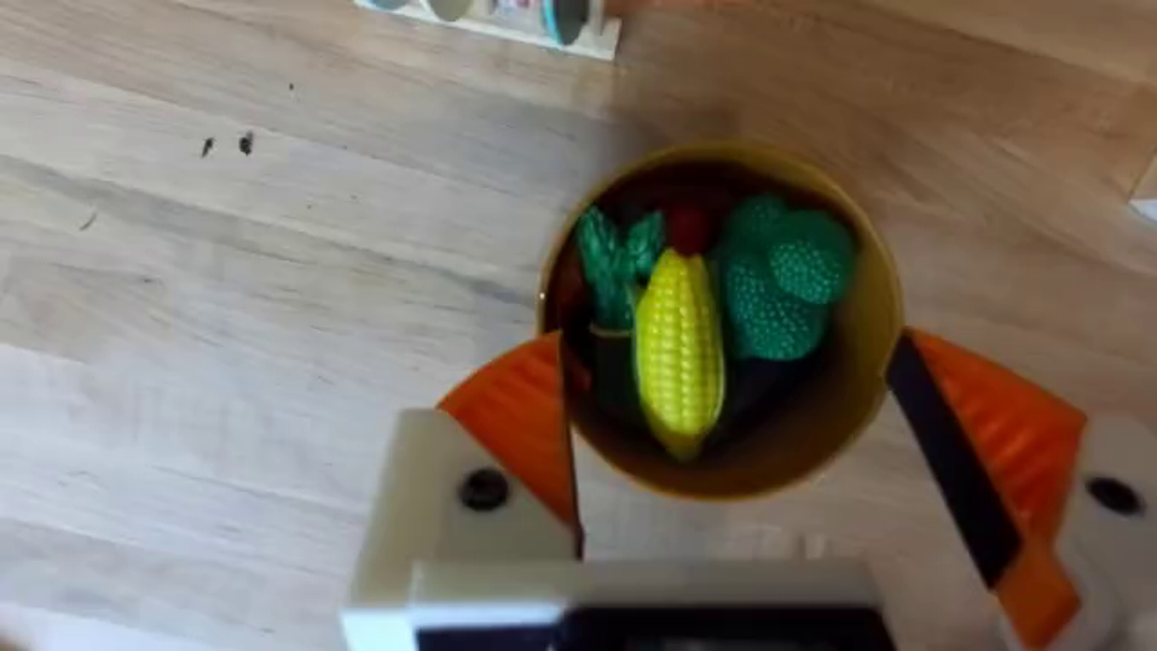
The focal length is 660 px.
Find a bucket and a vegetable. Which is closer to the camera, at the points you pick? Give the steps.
Bucket: at (868, 362), depth: about 26.1 cm
Vegetable: at (678, 349), depth: about 23.6 cm
Depths: 23.6 < 26.1
Closer: vegetable
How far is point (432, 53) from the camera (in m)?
0.32
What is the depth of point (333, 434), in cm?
34.4
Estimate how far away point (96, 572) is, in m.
0.35
